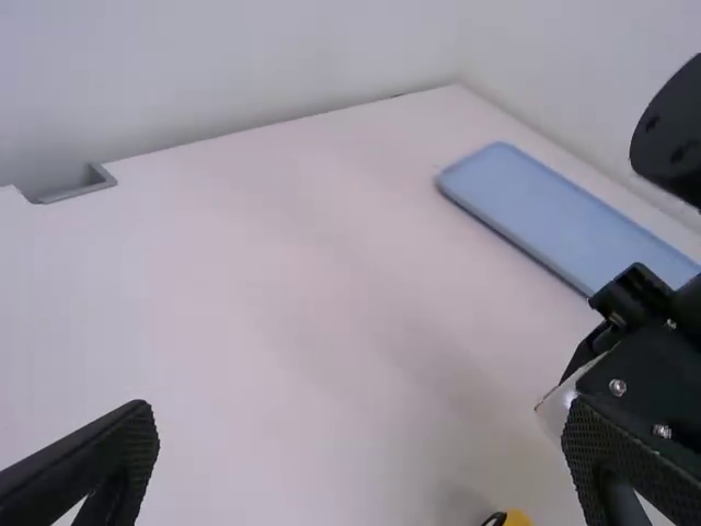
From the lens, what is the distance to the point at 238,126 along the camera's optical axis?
51.2 cm

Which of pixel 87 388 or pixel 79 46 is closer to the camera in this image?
pixel 87 388

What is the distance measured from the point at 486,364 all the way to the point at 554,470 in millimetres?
92

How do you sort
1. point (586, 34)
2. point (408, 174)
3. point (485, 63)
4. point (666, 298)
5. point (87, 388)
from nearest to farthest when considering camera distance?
point (666, 298)
point (87, 388)
point (408, 174)
point (586, 34)
point (485, 63)

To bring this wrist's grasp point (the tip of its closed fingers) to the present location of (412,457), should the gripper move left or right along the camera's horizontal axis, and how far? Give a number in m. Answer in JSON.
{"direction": "right", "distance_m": 0.034}

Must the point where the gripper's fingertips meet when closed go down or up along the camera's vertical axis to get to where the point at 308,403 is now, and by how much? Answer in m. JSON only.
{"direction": "down", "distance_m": 0.056}

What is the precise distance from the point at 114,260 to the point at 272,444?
0.177 metres

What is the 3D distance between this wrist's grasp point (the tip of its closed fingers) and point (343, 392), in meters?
0.212

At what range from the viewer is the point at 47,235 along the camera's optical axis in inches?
12.07

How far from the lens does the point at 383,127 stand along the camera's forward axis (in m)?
0.629

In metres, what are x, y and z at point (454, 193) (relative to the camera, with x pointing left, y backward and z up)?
(-0.119, -0.541, 0.093)

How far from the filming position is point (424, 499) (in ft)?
0.873

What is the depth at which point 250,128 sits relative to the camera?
1.741ft

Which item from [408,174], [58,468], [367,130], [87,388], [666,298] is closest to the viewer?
[58,468]

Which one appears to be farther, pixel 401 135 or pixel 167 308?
pixel 401 135

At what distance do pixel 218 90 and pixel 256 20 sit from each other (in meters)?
0.082

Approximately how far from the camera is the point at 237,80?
1.535 feet

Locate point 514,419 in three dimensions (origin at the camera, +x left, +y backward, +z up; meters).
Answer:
(-0.121, -0.335, -0.120)

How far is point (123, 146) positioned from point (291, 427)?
12.50 inches

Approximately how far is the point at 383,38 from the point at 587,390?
1.969ft

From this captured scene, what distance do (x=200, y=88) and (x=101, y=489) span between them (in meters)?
0.438

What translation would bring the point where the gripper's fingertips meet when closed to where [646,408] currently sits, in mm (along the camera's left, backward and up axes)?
(-112, -72, -21)

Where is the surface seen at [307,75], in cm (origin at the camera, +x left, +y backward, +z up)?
(6.9, -55.3, 24.9)

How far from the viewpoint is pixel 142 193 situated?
369mm

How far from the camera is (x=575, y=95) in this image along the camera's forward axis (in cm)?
77.5

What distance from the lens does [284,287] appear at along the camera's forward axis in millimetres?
348
